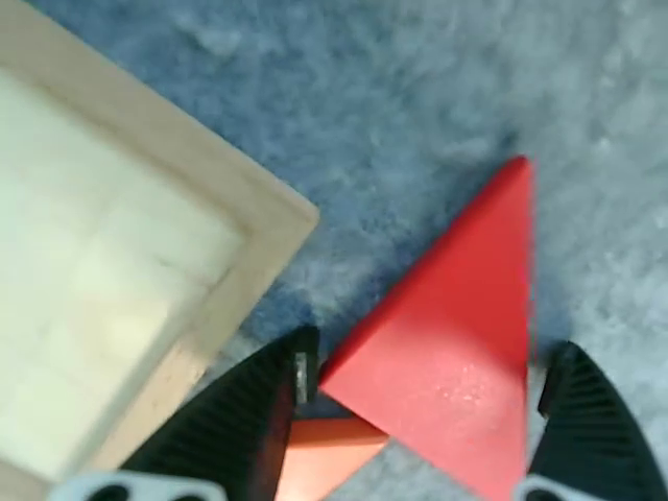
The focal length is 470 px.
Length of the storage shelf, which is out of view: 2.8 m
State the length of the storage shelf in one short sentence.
The storage shelf is 2.8 m long.
How far into the scene is the surface at (379, 227), counting from the camera? Tell me briefly.
Estimated at 10.5 cm.
Looking at this photo, what's the depth of the red triangle at (450, 344)? Answer in a sentence.
I'd say 10.6 cm.
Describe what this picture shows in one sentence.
A gripper's two dark fingers are on either side of a red triangular piece on a mottled blue-grey surface, with an orange piece beneath it and a wooden-framed tray to the left.
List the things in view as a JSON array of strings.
["triangular piece", "partly hidden smaller piece", "wooden-framed tray", "gripper fingers", "mottled surface"]
Would the surface at (567, 85) be more than 20 cm from the camera in this shot? (yes/no)
No.
Estimate how far from the lens the surface at (367, 233) is. Answer in a sentence.
It's roughly 10.6 cm from the lens.
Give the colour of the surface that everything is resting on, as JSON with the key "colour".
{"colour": "blue-grey"}
